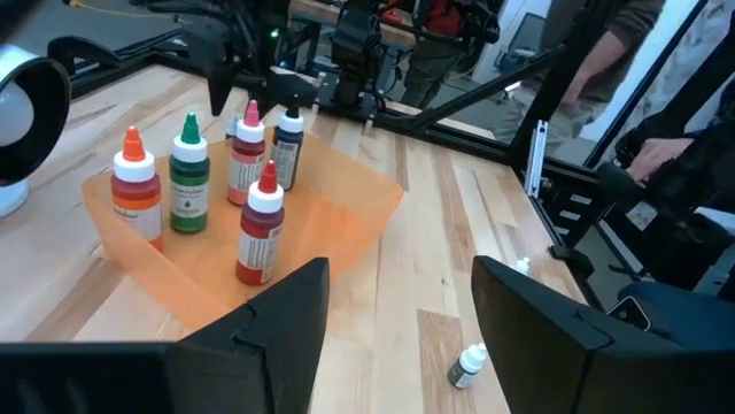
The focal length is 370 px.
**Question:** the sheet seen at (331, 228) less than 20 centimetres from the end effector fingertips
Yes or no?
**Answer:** No

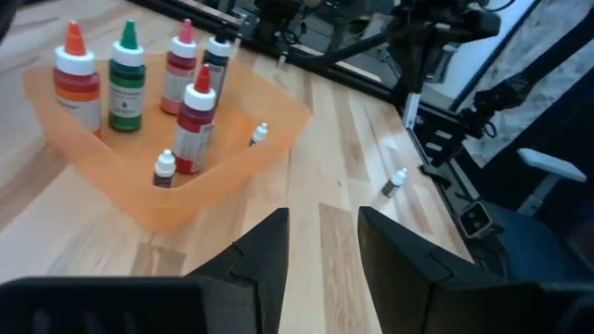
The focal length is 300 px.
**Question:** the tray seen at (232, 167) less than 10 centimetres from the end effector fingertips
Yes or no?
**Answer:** No

